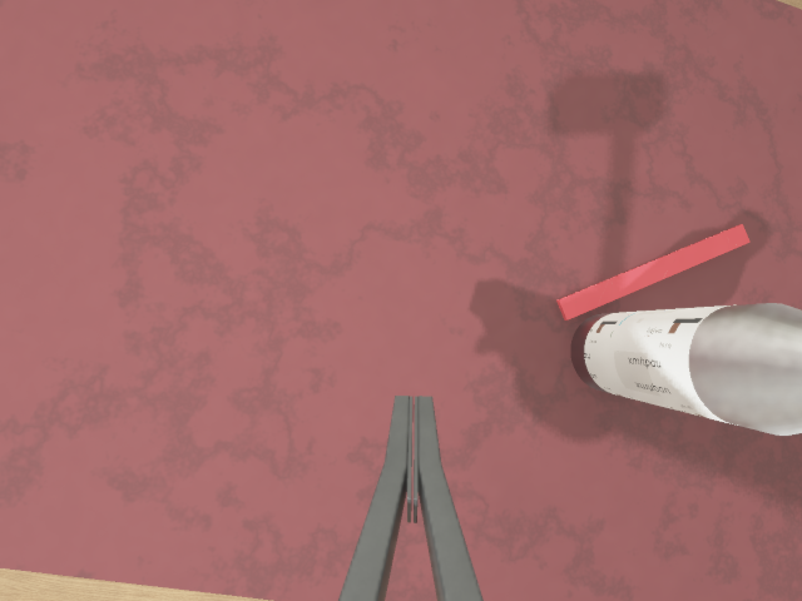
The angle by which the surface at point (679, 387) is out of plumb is 0 degrees.
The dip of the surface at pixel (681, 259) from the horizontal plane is 0 degrees.
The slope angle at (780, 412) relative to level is 63 degrees.
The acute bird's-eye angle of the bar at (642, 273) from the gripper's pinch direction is 22 degrees.
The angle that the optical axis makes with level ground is 81 degrees.
